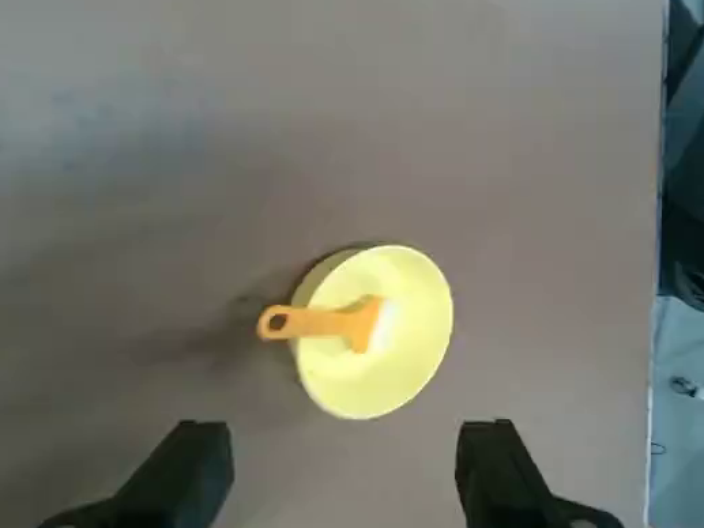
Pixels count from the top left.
From the camera's point of view, is the yellow bowl at (411, 330) or the brush at (322, 324) farther away?
the yellow bowl

Tell me whether the spot at (699, 422) is closer to the camera than the spot at (322, 316). Yes or no?
no

How far is the spot at (274, 166) from me, looking through this camera?
around 33.1 centimeters

